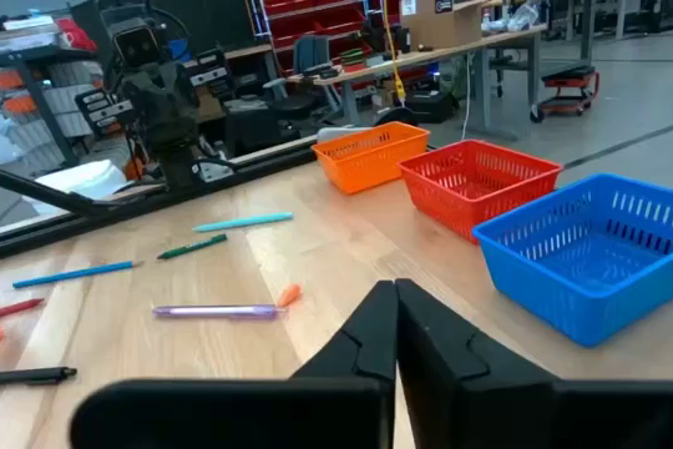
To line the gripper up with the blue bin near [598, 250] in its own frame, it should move 20 centimetres to the right and 9 centimetres down.
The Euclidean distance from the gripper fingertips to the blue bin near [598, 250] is 32 centimetres.
